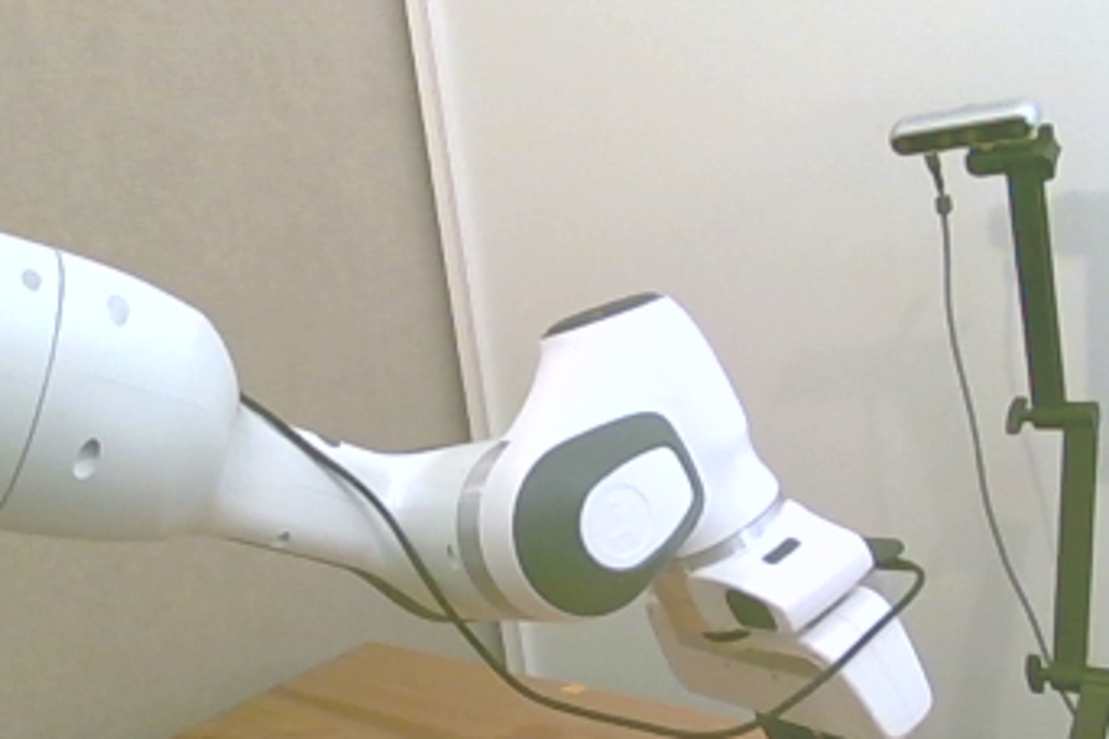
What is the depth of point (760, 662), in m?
0.70
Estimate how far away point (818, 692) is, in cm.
66.9
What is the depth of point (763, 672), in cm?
70.8
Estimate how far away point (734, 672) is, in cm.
73.8
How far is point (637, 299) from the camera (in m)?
0.64
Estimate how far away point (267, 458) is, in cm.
61.3
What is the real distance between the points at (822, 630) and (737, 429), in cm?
11.0
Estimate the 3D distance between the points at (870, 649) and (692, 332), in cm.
18.1
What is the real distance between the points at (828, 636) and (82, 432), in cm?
35.7
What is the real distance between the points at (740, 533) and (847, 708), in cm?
10.4
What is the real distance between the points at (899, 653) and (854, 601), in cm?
3.3
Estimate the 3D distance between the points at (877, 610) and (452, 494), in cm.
21.8
